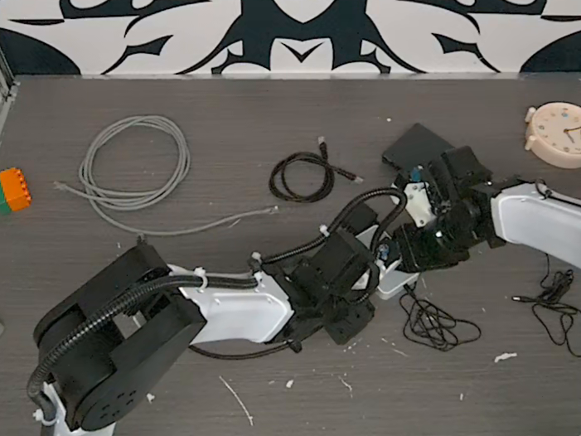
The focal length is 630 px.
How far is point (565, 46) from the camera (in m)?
1.244
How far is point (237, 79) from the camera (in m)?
1.284
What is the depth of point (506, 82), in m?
1.267
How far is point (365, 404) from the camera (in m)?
0.851
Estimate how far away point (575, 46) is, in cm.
124.1
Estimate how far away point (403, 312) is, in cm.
92.9
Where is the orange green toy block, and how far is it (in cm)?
(8, 189), 105.5 cm
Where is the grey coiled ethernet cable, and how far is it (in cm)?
(107, 201), 104.9 cm
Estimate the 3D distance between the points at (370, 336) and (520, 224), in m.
0.334
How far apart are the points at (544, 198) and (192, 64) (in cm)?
78.8
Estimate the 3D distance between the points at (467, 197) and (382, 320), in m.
0.274
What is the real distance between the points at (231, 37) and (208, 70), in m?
0.097
